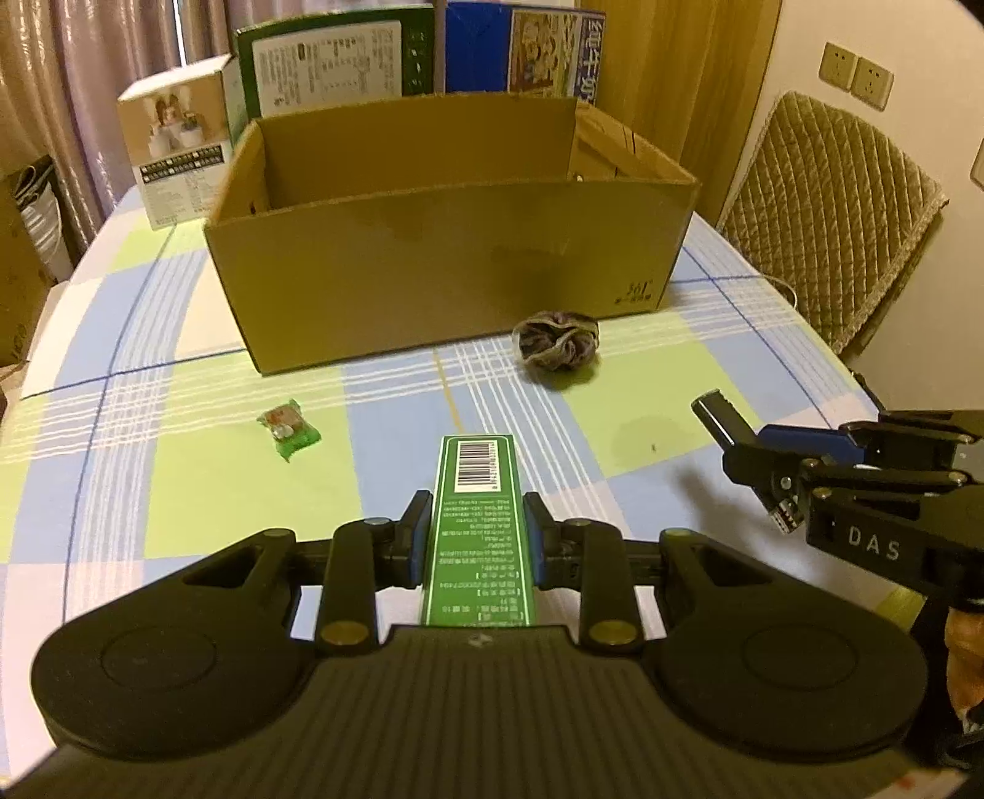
Looking at the picture, what's the actual width of the brown scrunchie at (551,339) (metres)? Tell me briefly.
Answer: Best guess: 0.040 m.
If I'm looking through this camera, how far away is the cardboard box at (384,225) (metres)? Tell me briefly.
Answer: The cardboard box at (384,225) sits about 0.250 m away.
Whats the length of the brown scrunchie at (551,339)
I need it in metres. Tell me briefly.
Answer: It's 0.059 m long.
